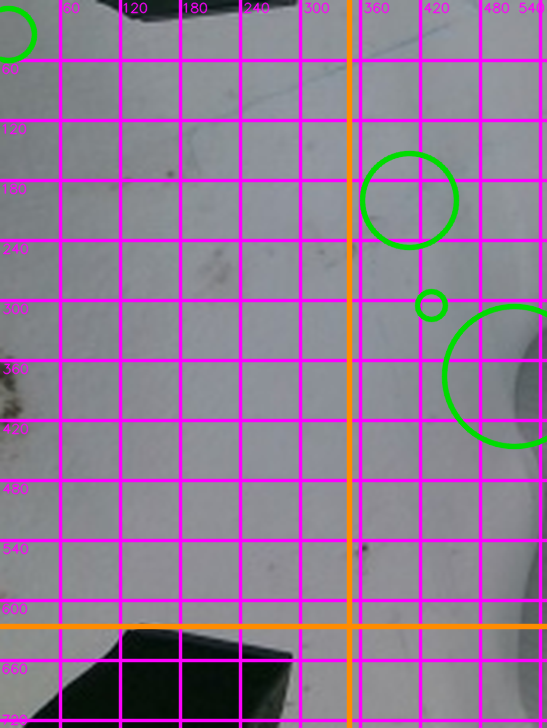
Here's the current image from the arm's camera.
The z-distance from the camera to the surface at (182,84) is 7.4 in.
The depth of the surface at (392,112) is 9.4 in.
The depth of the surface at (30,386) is 7.2 in.
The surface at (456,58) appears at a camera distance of 10.0 in.
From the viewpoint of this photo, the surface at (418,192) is 10.1 in away.
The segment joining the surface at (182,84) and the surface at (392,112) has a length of 3.4 in.
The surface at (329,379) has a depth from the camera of 9.7 in.
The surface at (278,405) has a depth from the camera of 9.3 in.
